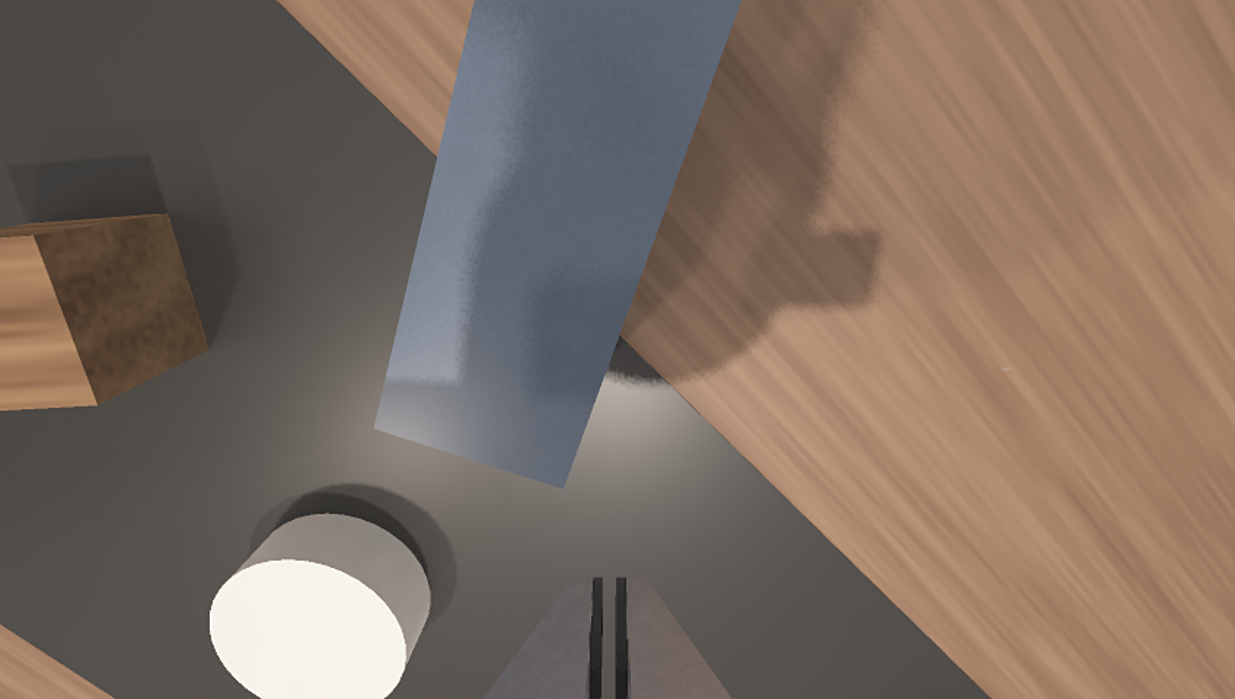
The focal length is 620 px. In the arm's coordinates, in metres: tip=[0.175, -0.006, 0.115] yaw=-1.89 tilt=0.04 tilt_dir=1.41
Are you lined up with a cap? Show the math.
Cap: at (322, 612)
Spot straight below the gripper: (621, 428)
Gap right in the picture ≈ -0.084 m
Gap up in the picture ≈ -0.050 m
Picture right, in the arm's axes = (cos(yaw), sin(yaw)) = (cos(-1.89), sin(-1.89)) = (-0.314, -0.949)
Picture up, in the arm's axes = (-sin(yaw), cos(yaw)) = (0.949, -0.314)
Move = gap right × picture right + gap up × picture up = -0.084 × (-0.314, -0.949) + (-0.050) × (0.949, -0.314) = (-0.021, 0.095) m
New position = tip + move = (0.175, -0.006) + (-0.021, 0.095) = (0.154, 0.089) m
Length of the move = √((-0.021)² + 0.095²) = 0.097 m
Lined up (within 0.02 m)? 0.097 ≥ 0.02, so no
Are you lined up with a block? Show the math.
Block: at (543, 220)
Spot straight below the gripper: (621, 428)
Gap right in the picture ≈ -0.012 m
Gap up in the picture ≈ 0.067 m
Picture right, in the arm's axes = (cos(yaw), sin(yaw)) = (cos(-1.89), sin(-1.89)) = (-0.314, -0.949)
Picture up, in the arm's axes = (-sin(yaw), cos(yaw)) = (0.949, -0.314)
Move = gap right × picture right + gap up × picture up = -0.012 × (-0.314, -0.949) + 0.067 × (0.949, -0.314) = (0.067, -0.010) m
New position = tip + move = (0.175, -0.006) + (0.067, -0.010) = (0.242, -0.016) m
Length of the move = √(0.067² + (-0.010)²) = 0.068 m
Lined up (within 0.02 m)? 0.068 ≥ 0.02, so no
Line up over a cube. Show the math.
Cube: at (92, 309)
Spot straight below the gripper: (621, 428)
Gap right in the picture ≈ -0.119 m
Gap up in the picture ≈ 0.042 m
Picture right, in the arm's axes = (cos(yaw), sin(yaw)) = (cos(-1.89), sin(-1.89)) = (-0.314, -0.949)
Picture up, in the arm's axes = (-sin(yaw), cos(yaw)) = (0.949, -0.314)
Move = gap right × picture right + gap up × picture up = -0.119 × (-0.314, -0.949) + 0.042 × (0.949, -0.314) = (0.077, 0.100) m
New position = tip + move = (0.175, -0.006) + (0.077, 0.100) = (0.252, 0.094) m
Length of the move = √(0.077² + 0.100²) = 0.126 m
Lined up already (within 0.02 m)? 0.126 ≥ 0.02, so no
